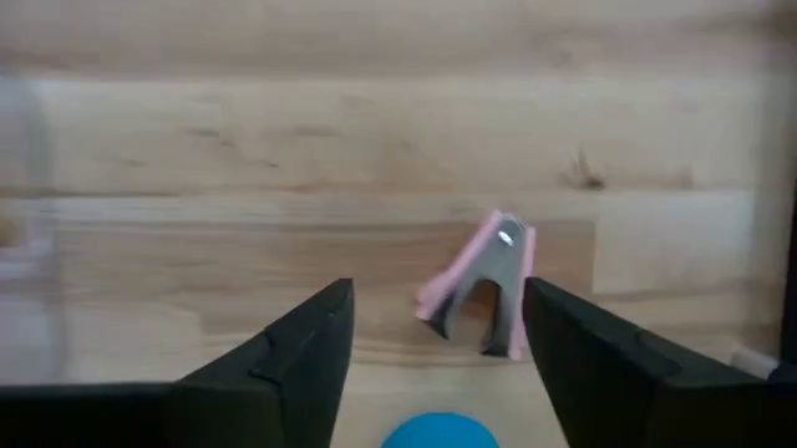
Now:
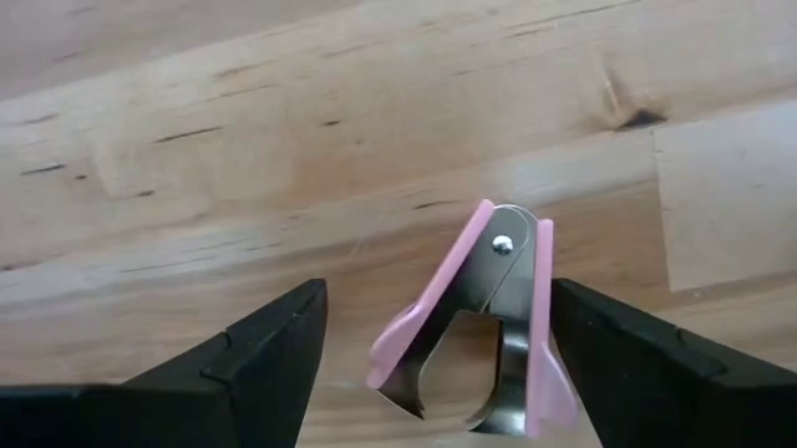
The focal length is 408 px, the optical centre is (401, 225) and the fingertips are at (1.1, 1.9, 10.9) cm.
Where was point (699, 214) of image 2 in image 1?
[615, 248]
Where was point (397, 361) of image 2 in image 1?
[437, 306]
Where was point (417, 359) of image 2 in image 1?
[447, 304]
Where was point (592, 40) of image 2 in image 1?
[573, 130]
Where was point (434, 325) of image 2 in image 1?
[459, 286]
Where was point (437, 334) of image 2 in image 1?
[461, 291]
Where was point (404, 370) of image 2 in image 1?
[439, 311]
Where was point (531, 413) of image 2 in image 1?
[514, 344]
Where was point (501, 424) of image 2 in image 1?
[499, 352]
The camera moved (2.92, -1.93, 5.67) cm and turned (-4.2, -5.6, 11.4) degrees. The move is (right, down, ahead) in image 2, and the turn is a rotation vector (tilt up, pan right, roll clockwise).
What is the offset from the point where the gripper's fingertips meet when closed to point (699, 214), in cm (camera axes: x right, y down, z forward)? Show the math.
Same point in image 1: (615, 248)
Lens distortion: small
With the camera's turn undone = (615, 248) rotated by (4.2, 5.6, -11.4) degrees = (666, 169)
Disparity in y = 169 − 214 = -45 px
Pixels from centre = 169 − 225 = -56 px
Depth = (focal length × move down − pixels from centre × move ahead) / disparity = (408 × (-1.93) − (-56) × 5.67) / (-45) = (-787.44 − (-317.52)) / (-45) = -469.92 / (-45) = 10.4 cm
Right of the camera = (x − centre x) × depth / focal length = (699 − 401) × 10.4 / 408 = 7.6 cm
Down from the camera = (y − centre y) × depth / focal length = (214 − 225) × 10.4 / 408 = -0.3 cm
From the fingertips = (right, down, depth) − fingertips = (7.6, -0.3, 10.4) − (1.1, 1.9, 10.9) = (6.5, -2.2, -0.5) cm
Between the fingers? no
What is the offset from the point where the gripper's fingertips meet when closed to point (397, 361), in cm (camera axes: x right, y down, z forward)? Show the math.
Same point in image 1: (437, 306)
Lens distortion: small
With the camera's turn undone = (437, 306) rotated by (4.2, 5.6, -11.4) degrees = (489, 264)
Disparity in y = 264 − 361 = -97 px
Pixels from centre = 264 − 225 = 39 px
Depth = (focal length × move down − pixels from centre × move ahead) / disparity = (408 × (-1.93) − 39 × 5.67) / (-97) = (-787.44 − 221.13) / (-97) = -1008.57 / (-97) = 10.4 cm
Right of the camera = (x − centre x) × depth / focal length = (397 − 401) × 10.4 / 408 = -0.1 cm
Down from the camera = (y − centre y) × depth / focal length = (361 − 225) × 10.4 / 408 = 3.5 cm
From the fingertips = (right, down, depth) − fingertips = (-0.1, 3.5, 10.4) − (1.1, 1.9, 10.9) = (-1.2, 1.6, -0.5) cm
Between the fingers? maybe
